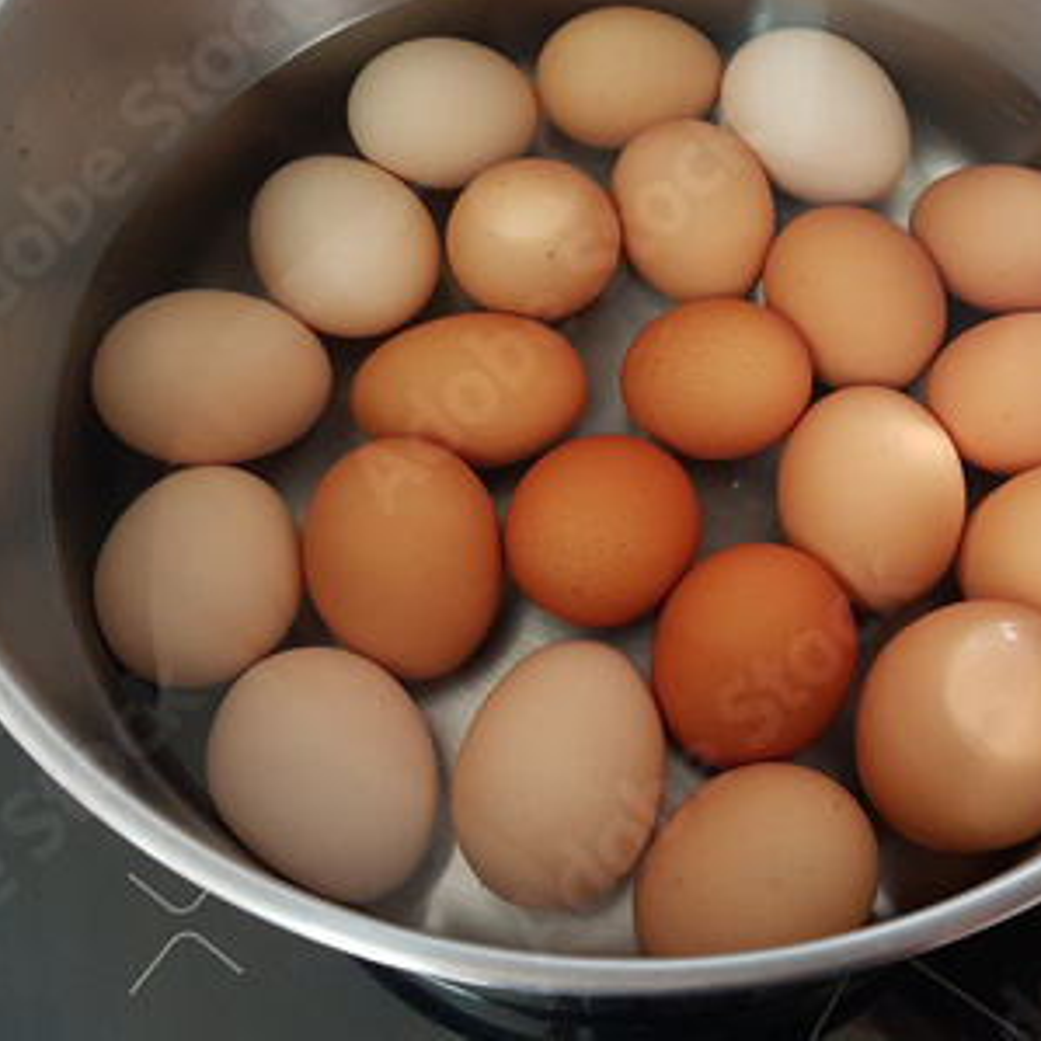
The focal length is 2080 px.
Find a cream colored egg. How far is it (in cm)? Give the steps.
Position in the image: (562, 778)
Edge pixels: (527, 906), (597, 642)
Size in pixels = √((597 − 527)² + (906 − 642)²) = 273 px
Real size ≈ 5.5 cm
Distance = focal length × real size / size in pixels = 2080 × 5.5 / 273 = 41.9 cm
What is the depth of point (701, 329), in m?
0.48
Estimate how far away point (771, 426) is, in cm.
47.9
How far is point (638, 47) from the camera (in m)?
0.54
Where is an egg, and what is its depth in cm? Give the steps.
Position in the image: (325, 774)
Edge pixels: (259, 663), (398, 886)
Size in pixels = √((398 − 259)² + (886 − 663)²) = 263 px
Real size ≈ 5.4 cm
Distance = focal length × real size / size in pixels = 2080 × 5.4 / 263 = 42.7 cm
